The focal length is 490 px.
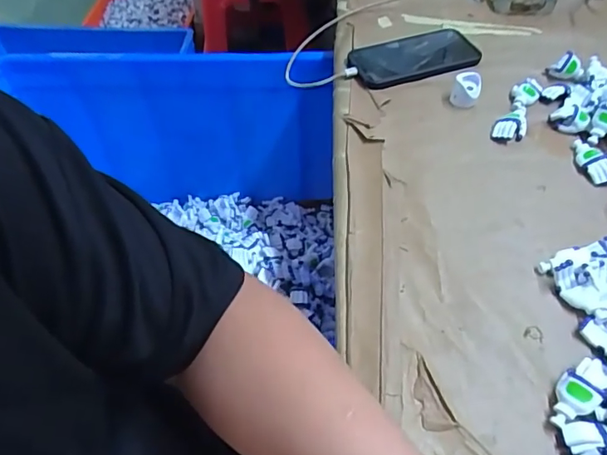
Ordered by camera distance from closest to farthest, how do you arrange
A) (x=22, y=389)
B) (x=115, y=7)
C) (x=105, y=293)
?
(x=22, y=389)
(x=105, y=293)
(x=115, y=7)

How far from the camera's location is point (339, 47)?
0.658 m

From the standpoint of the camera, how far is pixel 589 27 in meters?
0.675

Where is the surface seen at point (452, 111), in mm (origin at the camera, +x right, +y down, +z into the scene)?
(177, -137, 578)

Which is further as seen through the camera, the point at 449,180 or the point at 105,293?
the point at 449,180

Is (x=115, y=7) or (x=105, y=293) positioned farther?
(x=115, y=7)

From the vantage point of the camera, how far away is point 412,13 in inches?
27.42

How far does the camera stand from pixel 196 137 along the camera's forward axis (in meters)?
0.870

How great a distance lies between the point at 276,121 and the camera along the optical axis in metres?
0.825

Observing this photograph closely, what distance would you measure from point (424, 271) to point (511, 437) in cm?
14.8

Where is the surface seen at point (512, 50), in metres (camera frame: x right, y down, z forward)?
(0.279, -0.236, 0.651)

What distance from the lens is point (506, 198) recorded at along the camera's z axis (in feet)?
1.616

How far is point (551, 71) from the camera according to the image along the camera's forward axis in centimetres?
60.1

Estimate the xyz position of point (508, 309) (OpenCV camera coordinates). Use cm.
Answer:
(17.3, 6.9, 41.2)

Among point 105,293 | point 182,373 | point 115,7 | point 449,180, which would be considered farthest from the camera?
point 115,7

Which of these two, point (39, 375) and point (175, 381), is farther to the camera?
point (175, 381)

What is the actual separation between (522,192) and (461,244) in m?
0.100

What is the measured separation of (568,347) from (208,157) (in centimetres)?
68.0

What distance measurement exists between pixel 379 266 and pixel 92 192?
0.268 meters

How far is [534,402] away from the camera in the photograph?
362 millimetres

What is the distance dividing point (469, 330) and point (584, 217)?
0.181m

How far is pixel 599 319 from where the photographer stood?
394mm

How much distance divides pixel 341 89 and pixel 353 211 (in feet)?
0.671
